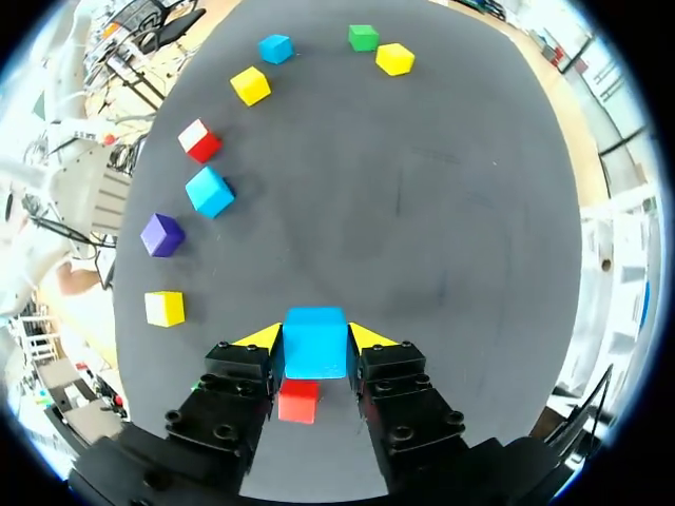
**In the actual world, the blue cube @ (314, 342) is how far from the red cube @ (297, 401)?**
87 millimeters.

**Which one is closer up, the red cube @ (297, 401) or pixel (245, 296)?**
The red cube @ (297, 401).

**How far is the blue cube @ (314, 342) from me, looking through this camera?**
104 millimeters.

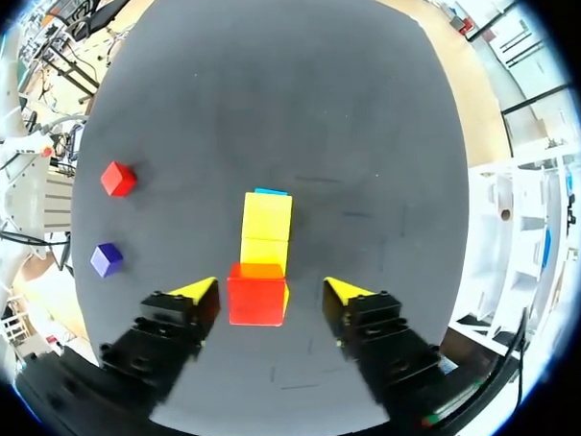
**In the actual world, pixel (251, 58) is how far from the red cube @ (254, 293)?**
278 millimeters.

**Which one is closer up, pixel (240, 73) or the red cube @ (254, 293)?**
The red cube @ (254, 293).

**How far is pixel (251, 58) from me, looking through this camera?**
207 millimeters.

